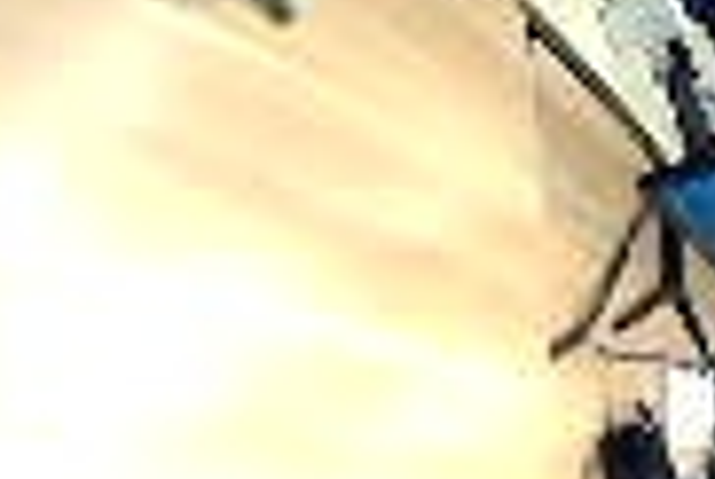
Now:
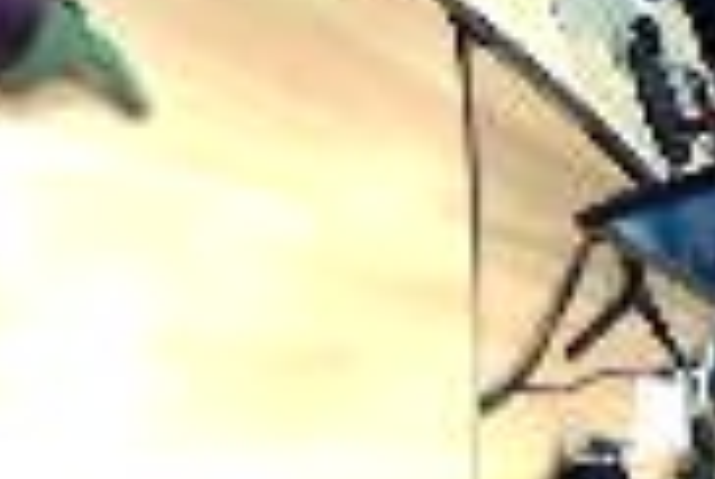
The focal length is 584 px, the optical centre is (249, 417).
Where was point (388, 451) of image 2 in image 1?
[476, 360]
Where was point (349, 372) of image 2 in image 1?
[445, 280]
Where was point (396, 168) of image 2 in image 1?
[483, 118]
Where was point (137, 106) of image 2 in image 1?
[284, 12]
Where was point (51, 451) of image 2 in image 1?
[195, 284]
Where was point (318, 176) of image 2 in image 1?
[420, 107]
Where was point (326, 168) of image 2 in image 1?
[426, 102]
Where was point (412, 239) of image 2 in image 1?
[494, 179]
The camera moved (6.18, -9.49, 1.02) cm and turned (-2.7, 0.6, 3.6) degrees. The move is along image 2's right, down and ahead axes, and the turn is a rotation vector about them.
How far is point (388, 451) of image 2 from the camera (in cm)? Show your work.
In image 1: (476, 360)
Lens distortion: too large to triangulate
Depth by eye ≈ 40.1 cm
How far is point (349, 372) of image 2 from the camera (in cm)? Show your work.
In image 1: (445, 280)
Lens distortion: too large to triangulate
Depth by eye ≈ 38.3 cm
